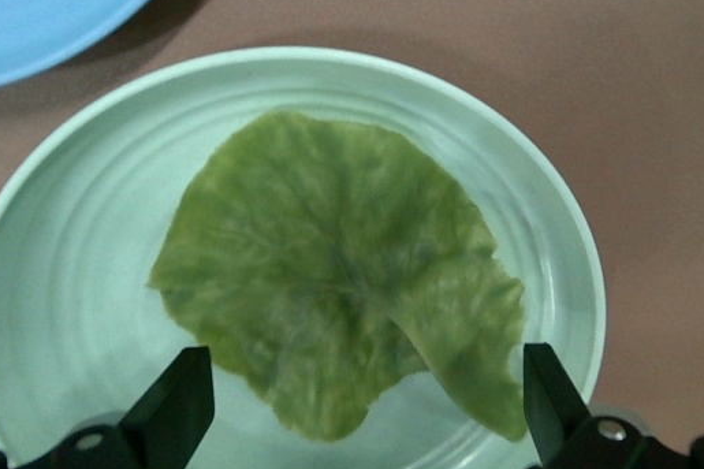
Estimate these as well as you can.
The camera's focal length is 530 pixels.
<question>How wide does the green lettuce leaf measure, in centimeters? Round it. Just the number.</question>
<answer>11</answer>
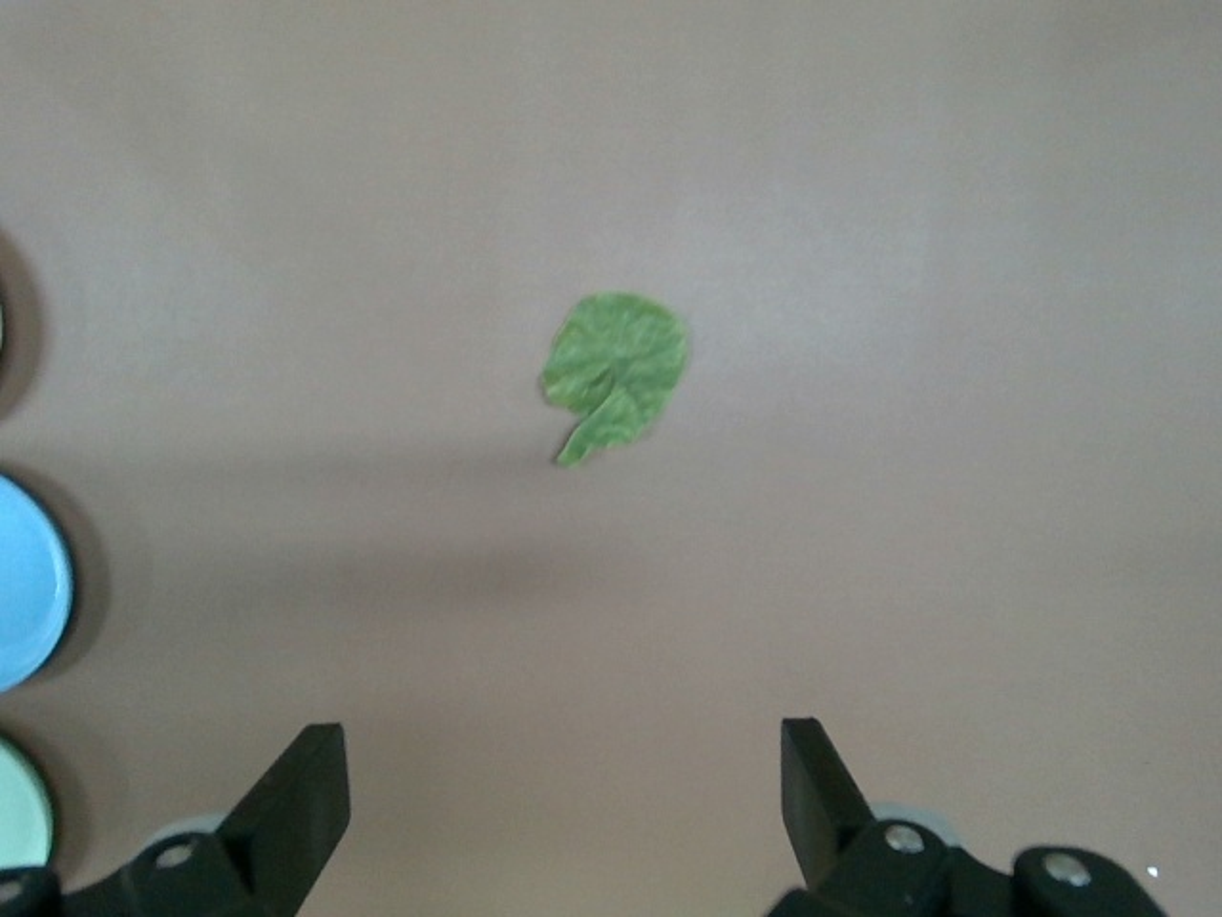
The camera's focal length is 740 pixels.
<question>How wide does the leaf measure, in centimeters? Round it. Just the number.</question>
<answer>10</answer>
